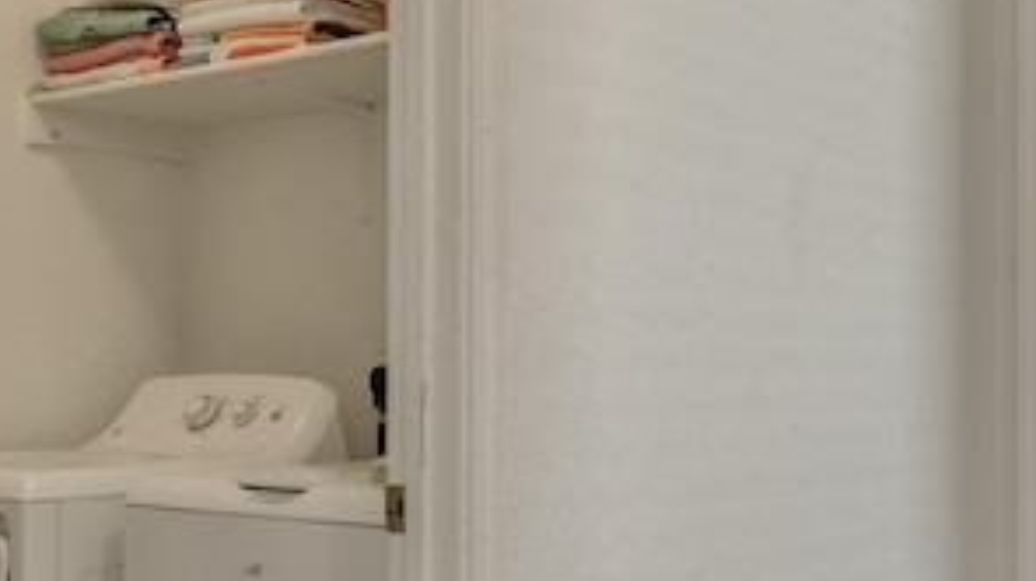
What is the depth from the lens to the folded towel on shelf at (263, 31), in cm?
264.2
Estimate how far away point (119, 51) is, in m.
2.895
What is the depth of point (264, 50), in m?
2.654
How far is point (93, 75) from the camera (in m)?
2.916
